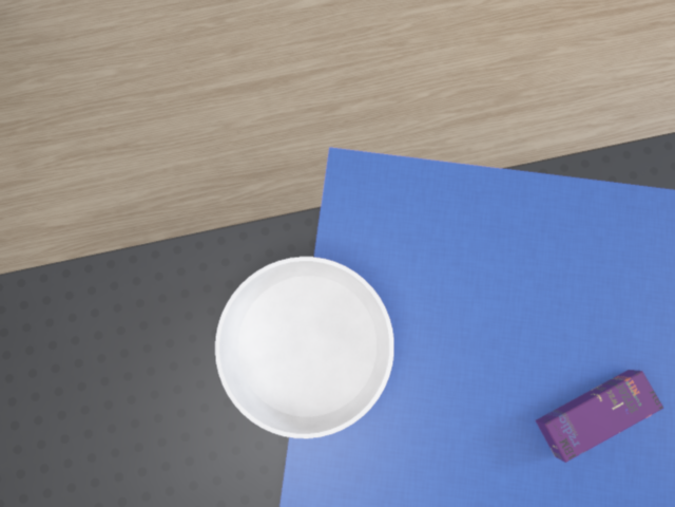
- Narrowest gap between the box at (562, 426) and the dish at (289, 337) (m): 0.119 metres
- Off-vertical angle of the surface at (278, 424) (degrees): 7°
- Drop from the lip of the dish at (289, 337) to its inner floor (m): 0.037 metres
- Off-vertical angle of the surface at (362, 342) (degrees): 90°
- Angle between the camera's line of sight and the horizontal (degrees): 81°
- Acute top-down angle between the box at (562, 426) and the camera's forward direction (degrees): 62°
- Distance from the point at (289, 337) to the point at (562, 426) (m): 0.209 metres
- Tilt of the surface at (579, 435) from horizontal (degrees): 0°
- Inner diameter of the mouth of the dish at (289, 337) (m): 0.119 metres
